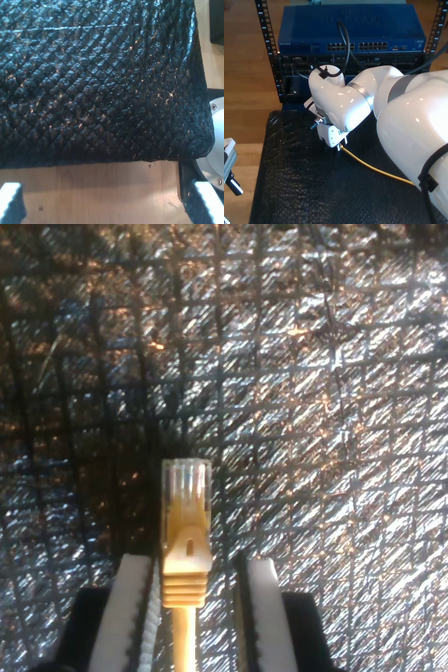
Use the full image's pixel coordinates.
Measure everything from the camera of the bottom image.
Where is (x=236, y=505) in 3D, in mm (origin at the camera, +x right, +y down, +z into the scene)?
(3, 15, 148)

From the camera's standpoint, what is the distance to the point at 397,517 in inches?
6.33

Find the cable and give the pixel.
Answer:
[183,555]

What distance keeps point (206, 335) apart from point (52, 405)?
0.04 metres

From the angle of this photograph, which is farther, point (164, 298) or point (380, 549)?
point (380, 549)

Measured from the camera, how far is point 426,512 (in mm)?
162

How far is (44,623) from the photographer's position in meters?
0.14

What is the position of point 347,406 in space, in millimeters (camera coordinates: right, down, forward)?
(31, -10, 144)

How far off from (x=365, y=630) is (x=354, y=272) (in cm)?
10.3

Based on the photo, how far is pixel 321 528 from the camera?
156mm

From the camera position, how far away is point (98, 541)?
141 mm

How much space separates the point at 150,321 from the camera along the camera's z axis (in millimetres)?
123

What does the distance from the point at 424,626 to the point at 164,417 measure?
10.5cm

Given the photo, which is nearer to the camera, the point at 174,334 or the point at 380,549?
the point at 174,334

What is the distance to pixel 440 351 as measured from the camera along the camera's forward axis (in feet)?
0.47

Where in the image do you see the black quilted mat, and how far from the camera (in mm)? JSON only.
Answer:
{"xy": [344, 412], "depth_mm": 145}

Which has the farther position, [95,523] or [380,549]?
[380,549]

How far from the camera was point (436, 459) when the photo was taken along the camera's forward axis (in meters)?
0.16

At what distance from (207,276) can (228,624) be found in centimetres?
9.4
